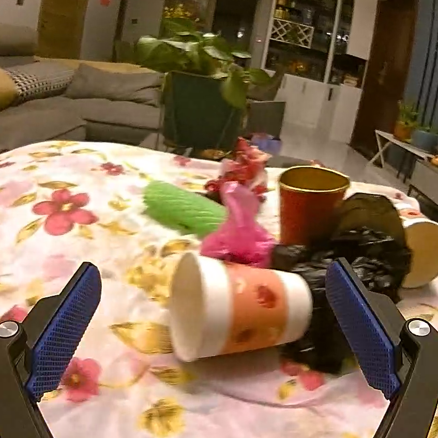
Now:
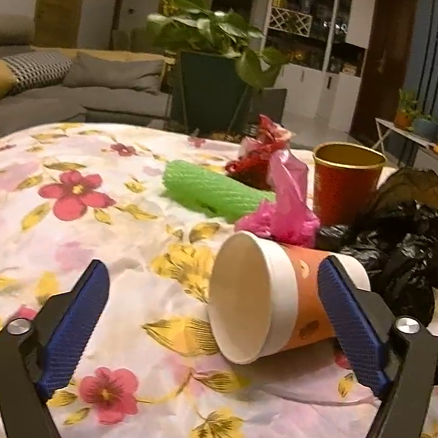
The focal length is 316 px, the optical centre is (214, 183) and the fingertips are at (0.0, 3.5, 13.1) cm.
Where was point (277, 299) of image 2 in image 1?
[211, 312]
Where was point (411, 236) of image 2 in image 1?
[362, 259]
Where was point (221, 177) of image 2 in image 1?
[197, 197]
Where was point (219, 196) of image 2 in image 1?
[191, 215]
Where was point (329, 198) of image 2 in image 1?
[291, 219]
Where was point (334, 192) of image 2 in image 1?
[296, 213]
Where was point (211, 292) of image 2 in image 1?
[169, 301]
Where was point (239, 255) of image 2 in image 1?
[188, 272]
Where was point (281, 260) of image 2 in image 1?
[219, 279]
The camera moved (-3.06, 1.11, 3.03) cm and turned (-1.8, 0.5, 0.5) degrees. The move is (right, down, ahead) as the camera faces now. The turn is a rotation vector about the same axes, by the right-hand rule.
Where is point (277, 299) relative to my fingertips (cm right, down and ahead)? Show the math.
Match in image 1: (211, 312)
Lens distortion: small
Without the rotation = (211, 312) rotated by (1.8, -0.5, -0.5) degrees = (209, 301)
Disparity in x = 209 - 277 = -68 px
Pixels from centre = 209 - 214 = -5 px
Depth = (focal length · move right - pixels from centre · move ahead) / disparity = (316 · (-3.06) - (-5) · 3.03) / (-68) = (-966.96 - (-15.15)) / (-68) = -951.81 / (-68) = 14.0 cm
Right of the camera ≈ 3.0 cm
Down from the camera ≈ 5.5 cm
Offset = (right, down, depth) - fingertips = (3.0, 5.5, 14.0) - (0.0, 3.5, 13.1) = (3.0, 2.0, 0.9) cm
Would closing now pinch that exact spot? no
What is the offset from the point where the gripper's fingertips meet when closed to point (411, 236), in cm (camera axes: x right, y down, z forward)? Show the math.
Match in image 1: (362, 259)
Lens distortion: too large to triangulate
Depth by eye ≈ 18.2 cm
Right of the camera ≈ 13.4 cm
Down from the camera ≈ 3.6 cm
Offset = (right, down, depth) - fingertips = (13.4, 3.6, 18.2) - (0.0, 3.5, 13.1) = (13.4, 0.1, 5.1) cm
Would closing now pinch that exact spot? no
